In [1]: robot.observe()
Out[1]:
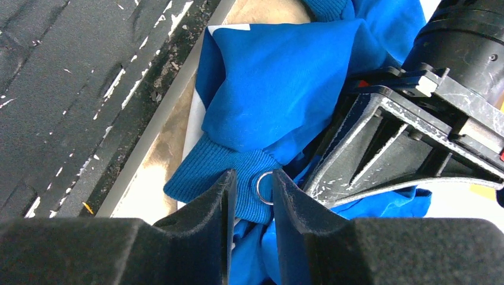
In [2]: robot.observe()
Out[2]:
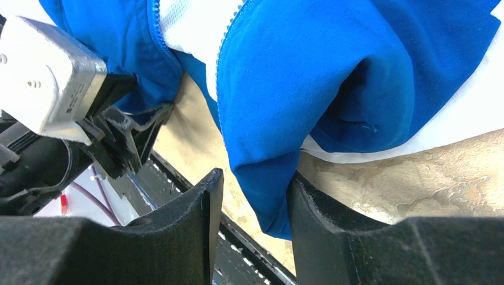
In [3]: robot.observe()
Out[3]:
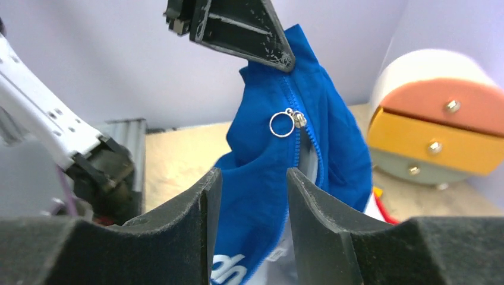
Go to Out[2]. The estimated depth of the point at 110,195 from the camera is 19.3 inches.
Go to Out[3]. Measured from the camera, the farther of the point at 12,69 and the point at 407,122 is the point at 407,122.
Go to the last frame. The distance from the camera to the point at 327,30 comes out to 27.1 inches.
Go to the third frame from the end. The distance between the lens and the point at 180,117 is 6.1 inches.
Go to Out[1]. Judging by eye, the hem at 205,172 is 5.4 inches from the camera.
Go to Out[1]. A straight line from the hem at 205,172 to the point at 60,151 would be 2.6 inches long.
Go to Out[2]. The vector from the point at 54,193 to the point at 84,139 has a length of 2.2 inches.
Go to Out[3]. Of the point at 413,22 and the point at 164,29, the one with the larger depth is the point at 413,22.
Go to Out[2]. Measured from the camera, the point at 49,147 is 7.4 inches away.
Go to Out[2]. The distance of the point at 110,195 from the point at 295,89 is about 20.0 inches.
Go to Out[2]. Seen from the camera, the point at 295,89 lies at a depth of 3.7 inches.
